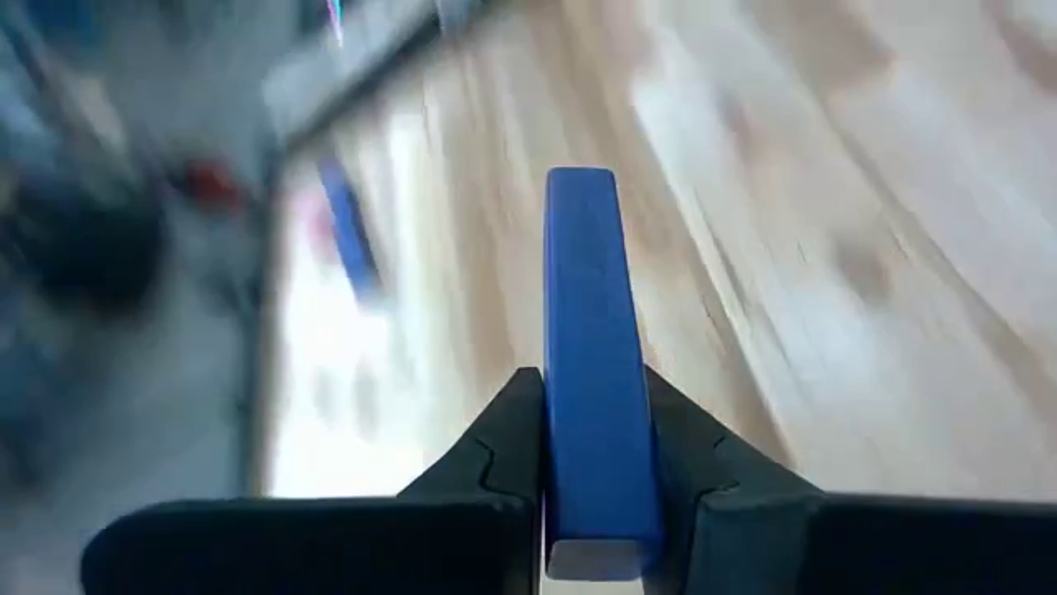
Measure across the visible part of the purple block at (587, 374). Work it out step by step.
True span ≈ 1.6 cm
Endpoints: (544, 374), (644, 374)
Apparent span = 644 - 544 = 100 px
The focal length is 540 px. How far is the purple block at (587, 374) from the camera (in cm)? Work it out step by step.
Distance = focal length * true span / apparent span = 540 * 1.6 / 100 = 8.6 cm
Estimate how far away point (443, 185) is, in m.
0.466
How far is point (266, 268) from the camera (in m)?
0.590
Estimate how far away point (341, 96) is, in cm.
61.1
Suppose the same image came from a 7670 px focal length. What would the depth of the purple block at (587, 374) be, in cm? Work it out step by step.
Distance = focal length * true span / apparent span = 7670 * 1.6 / 100 = 122.7 cm
